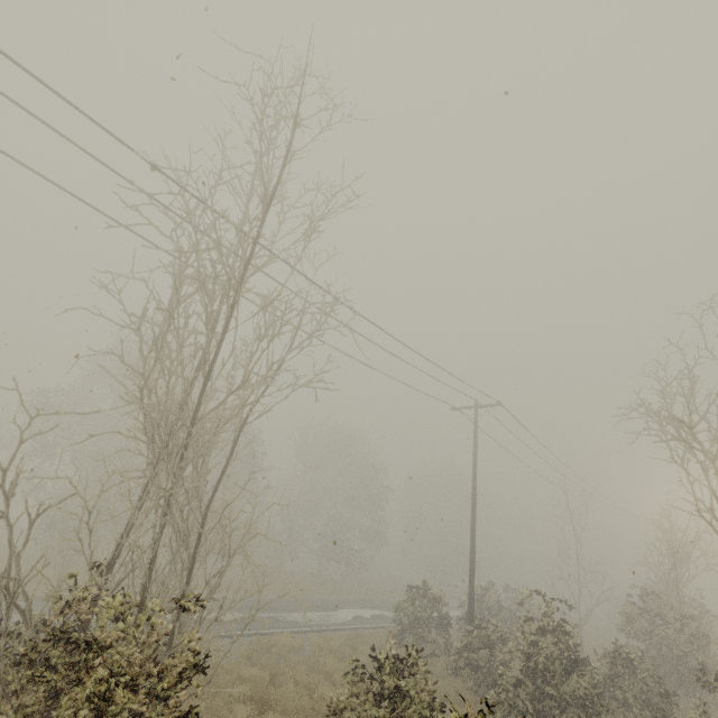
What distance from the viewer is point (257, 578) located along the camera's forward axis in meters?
28.7

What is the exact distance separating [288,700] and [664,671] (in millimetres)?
15912

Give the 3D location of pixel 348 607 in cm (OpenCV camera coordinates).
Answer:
(-73, 1710, 2470)

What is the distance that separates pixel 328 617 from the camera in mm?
20969

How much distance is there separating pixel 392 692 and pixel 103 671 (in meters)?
5.29

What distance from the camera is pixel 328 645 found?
15.4 m

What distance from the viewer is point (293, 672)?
12422mm

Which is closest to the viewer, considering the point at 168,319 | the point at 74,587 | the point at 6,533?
the point at 74,587

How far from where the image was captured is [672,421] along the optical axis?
9.77 meters

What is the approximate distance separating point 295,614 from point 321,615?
1.74 meters

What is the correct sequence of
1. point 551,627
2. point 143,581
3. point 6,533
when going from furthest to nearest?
1. point 6,533
2. point 551,627
3. point 143,581

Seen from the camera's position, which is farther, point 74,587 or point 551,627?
point 551,627

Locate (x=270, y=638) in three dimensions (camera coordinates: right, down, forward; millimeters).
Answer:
(-3580, 11379, 14594)

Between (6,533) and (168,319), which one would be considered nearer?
(168,319)

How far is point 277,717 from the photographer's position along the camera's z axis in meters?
9.41

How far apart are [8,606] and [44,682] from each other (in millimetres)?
1547

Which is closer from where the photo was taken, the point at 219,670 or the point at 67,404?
the point at 219,670

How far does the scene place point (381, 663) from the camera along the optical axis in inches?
287

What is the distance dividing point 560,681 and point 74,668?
12.2 m
